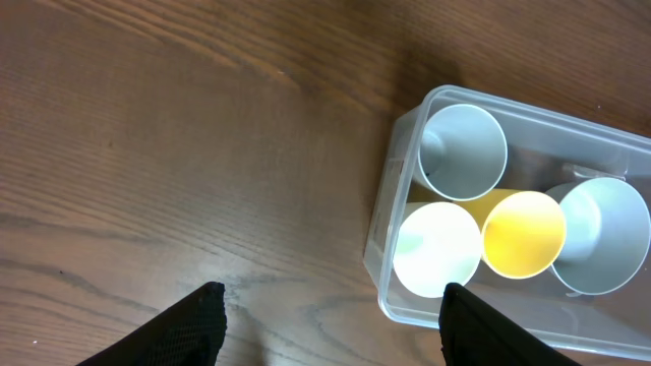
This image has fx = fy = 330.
Query: Robot self-check: advance 40 cm in gripper direction; still short of the white cup near x=600, y=260? Reply YES or NO.
Result: NO
Query: How far left or right should I steer the arm to line up with the white cup near x=600, y=260?
Result: 29.7 cm to the right
Query: distance gripper fingertips→the yellow cup near x=519, y=217?
Result: 25.2 cm
Query: How much do the fingers need to go left or right to get in line with the container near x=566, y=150?
Result: 24.8 cm to the right
Query: What forward advance puts the fingertips level with the container?
Result: 25.5 cm
